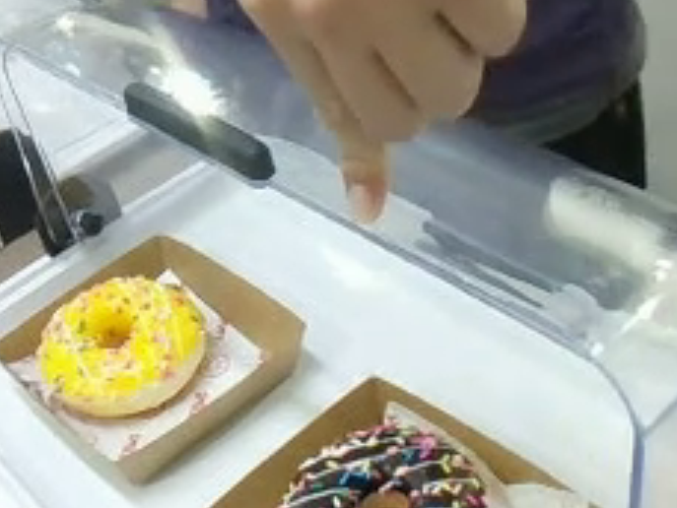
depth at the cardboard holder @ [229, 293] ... 59.6 cm.
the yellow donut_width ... 9.0 cm.
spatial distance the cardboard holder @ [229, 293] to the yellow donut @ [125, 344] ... 6.5 cm.
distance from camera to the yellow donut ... 57.6 cm.
